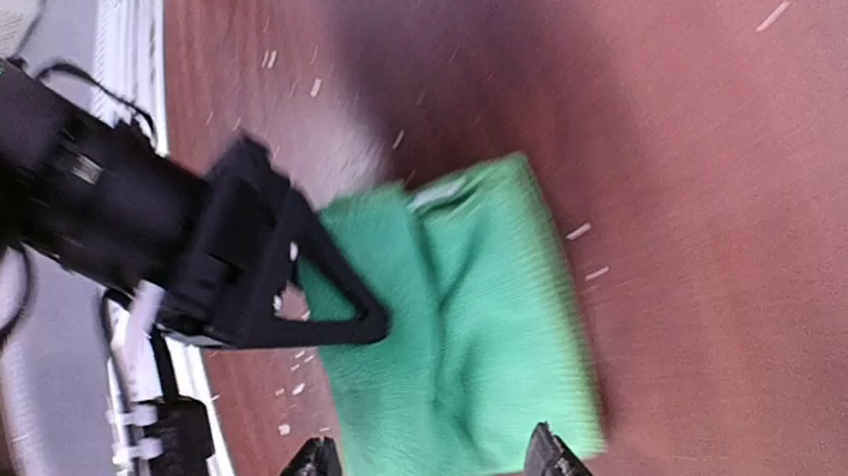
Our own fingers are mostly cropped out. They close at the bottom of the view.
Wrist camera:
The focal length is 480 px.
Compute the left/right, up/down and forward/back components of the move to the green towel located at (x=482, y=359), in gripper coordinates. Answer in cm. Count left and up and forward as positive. [-2.6, -7.0, 11.1]
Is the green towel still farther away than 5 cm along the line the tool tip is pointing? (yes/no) yes
